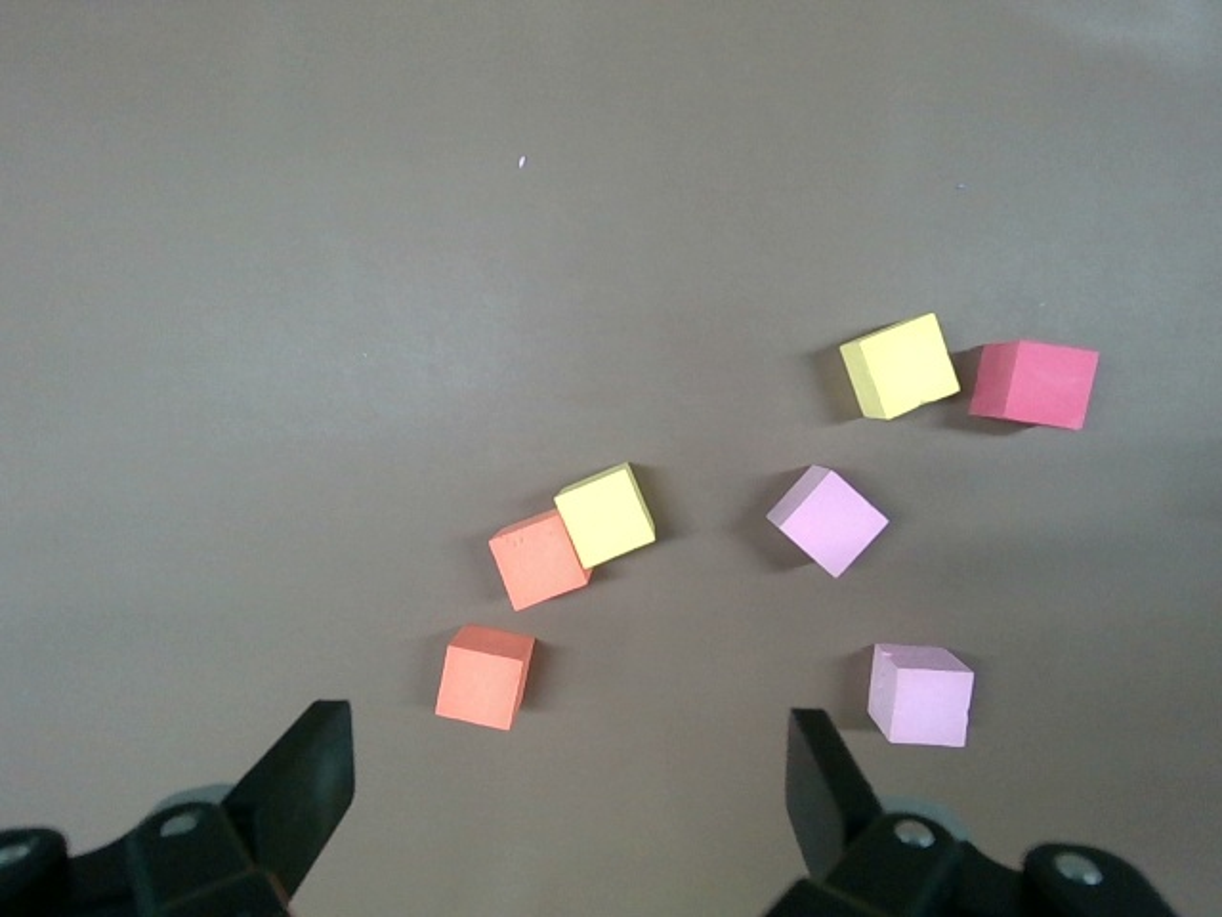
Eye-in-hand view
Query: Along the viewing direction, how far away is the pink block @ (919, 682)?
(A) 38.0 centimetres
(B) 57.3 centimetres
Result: B
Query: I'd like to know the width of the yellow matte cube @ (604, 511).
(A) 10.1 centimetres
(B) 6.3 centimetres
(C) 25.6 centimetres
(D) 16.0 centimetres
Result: B
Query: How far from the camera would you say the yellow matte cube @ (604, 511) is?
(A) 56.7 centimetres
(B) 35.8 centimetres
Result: A
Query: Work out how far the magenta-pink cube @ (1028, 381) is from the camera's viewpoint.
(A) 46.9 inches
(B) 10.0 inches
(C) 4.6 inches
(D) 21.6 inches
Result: D
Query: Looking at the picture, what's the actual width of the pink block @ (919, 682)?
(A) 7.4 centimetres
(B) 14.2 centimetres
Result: A
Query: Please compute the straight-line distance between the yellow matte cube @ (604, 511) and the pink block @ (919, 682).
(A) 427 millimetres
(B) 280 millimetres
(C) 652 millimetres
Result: B
